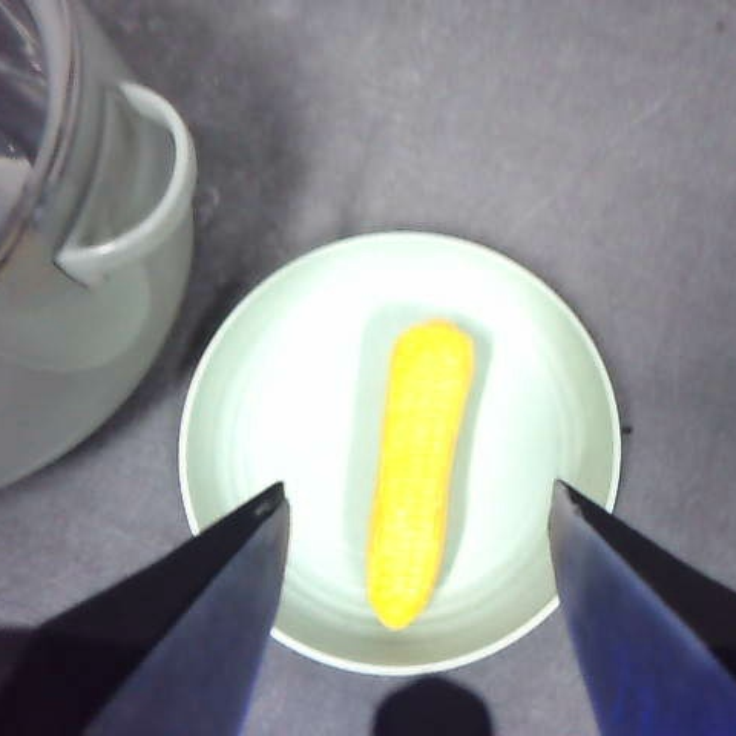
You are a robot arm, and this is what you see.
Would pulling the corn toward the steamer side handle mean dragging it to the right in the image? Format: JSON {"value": "no"}
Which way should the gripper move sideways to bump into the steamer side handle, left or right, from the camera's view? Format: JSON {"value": "left"}
